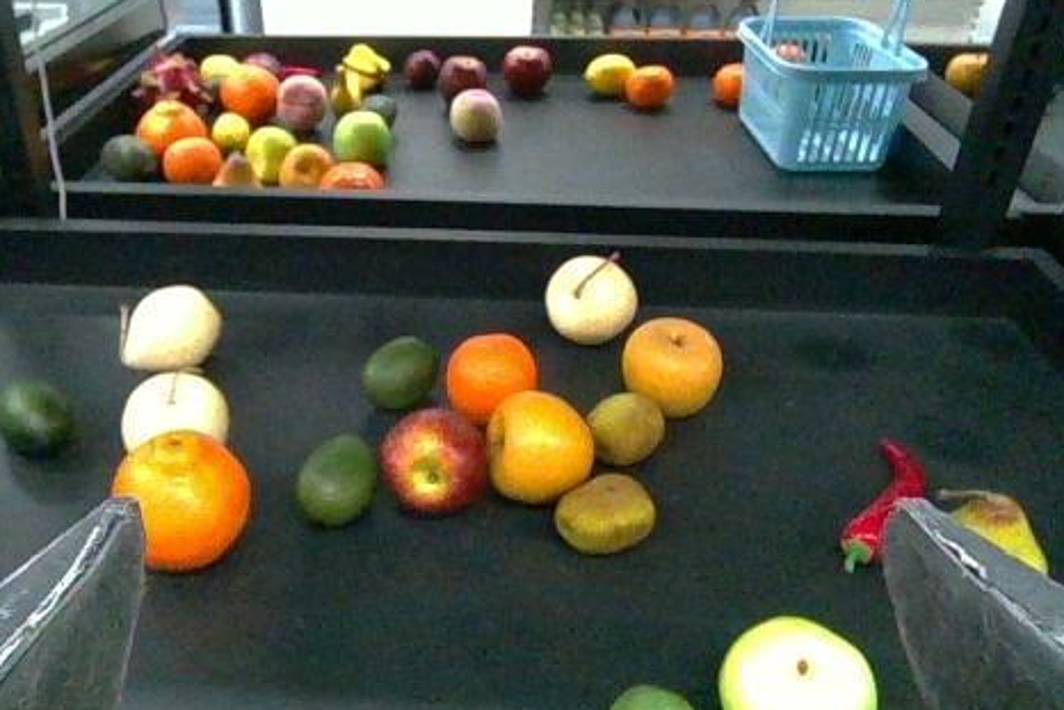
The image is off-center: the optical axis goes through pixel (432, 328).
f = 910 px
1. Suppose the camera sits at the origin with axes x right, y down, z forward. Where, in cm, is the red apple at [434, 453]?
(0.2, 9.5, 69.1)
